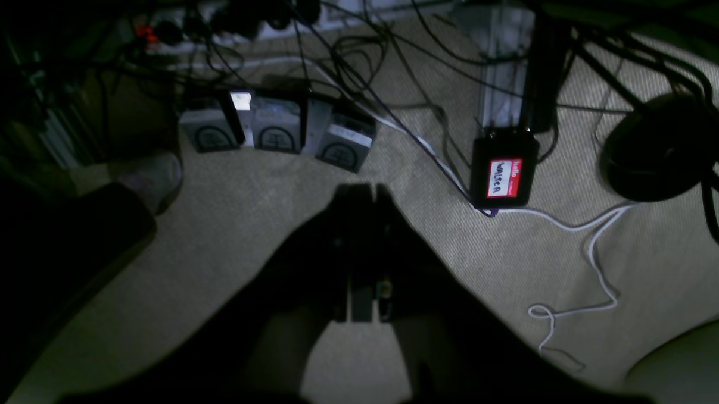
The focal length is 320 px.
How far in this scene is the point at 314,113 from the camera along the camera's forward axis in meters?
0.550

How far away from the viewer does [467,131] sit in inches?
22.17

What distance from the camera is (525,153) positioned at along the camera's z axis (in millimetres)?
492

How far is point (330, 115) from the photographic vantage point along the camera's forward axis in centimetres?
54.9

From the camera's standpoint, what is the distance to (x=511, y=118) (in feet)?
1.514

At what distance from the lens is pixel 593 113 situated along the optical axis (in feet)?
1.676

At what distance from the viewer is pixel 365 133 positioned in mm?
555

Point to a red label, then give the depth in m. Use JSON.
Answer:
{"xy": [503, 175], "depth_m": 0.516}
